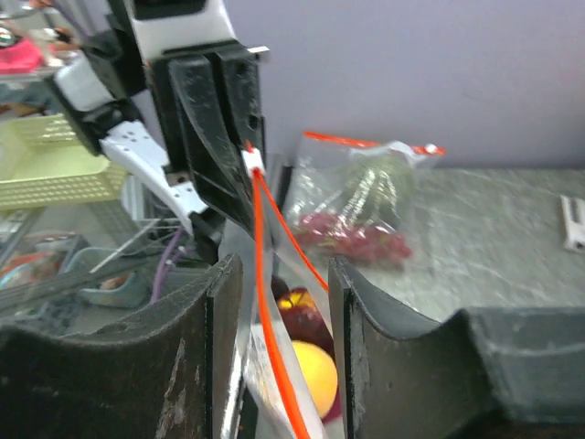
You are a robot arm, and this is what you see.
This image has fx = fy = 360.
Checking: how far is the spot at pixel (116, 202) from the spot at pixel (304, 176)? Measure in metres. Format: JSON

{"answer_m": 0.616}

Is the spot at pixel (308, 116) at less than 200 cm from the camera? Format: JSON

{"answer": true}

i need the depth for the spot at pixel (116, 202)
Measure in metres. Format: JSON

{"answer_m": 0.993}

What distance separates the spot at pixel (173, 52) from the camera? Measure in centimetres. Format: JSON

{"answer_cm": 21.7}

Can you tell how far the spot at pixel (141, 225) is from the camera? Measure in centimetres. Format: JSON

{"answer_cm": 118.9}

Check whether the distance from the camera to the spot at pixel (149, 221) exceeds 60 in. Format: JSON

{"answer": false}

